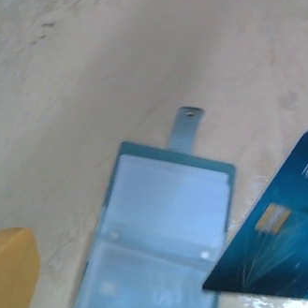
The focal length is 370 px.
(1) Figure out the distance from the fingertips to the glossy blue card @ (x=289, y=234).
Solution: 35 millimeters.
